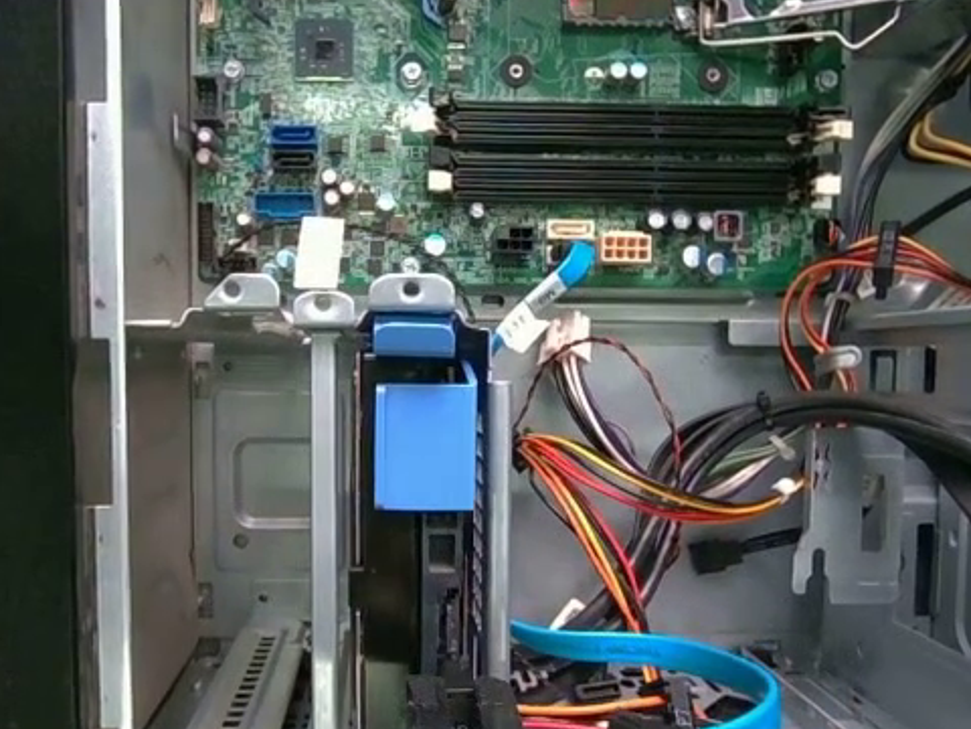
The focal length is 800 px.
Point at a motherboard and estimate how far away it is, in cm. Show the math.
Position in the image: (486, 86)
Endpoints: (195, 101), (838, 101)
Size in pixels = 838 − 195 = 643 px
Physical size ≈ 24.2 cm
Distance = focal length × physical size ÷ size in pixels = 800 × 24.2 ÷ 643 = 30.1 cm
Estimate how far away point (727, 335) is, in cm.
31.7
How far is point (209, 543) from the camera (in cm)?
32.0
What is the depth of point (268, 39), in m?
0.296
